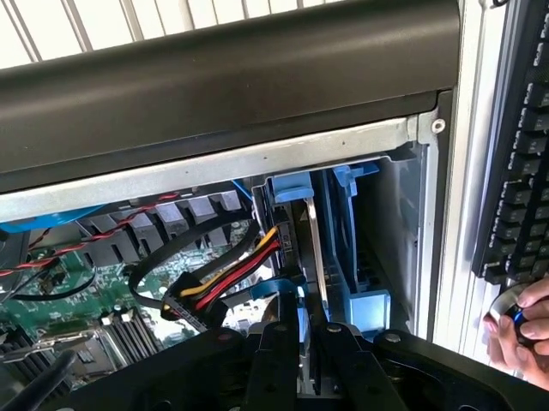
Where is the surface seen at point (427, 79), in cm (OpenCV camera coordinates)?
(5.0, -4.2, 10.9)

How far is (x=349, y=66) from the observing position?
107mm

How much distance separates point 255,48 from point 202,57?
0.055 ft

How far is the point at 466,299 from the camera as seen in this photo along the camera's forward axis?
404mm

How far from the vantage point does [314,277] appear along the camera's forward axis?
173 mm

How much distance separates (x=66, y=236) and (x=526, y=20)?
42.5cm

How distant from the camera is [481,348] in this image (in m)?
0.449

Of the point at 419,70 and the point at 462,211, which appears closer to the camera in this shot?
the point at 419,70

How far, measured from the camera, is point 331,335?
4.15 inches

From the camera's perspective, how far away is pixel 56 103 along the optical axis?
10.8 cm

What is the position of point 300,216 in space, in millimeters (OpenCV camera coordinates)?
(12, 3, 157)

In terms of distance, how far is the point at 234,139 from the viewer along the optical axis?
117 mm

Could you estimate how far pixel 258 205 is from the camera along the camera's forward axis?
0.485 ft

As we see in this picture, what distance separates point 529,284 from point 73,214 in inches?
18.23

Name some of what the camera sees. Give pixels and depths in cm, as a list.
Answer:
- disk [316,248]: 16.5 cm

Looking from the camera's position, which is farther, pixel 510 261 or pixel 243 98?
pixel 510 261

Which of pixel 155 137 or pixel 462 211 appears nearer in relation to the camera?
pixel 155 137

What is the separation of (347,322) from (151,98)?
0.151 meters
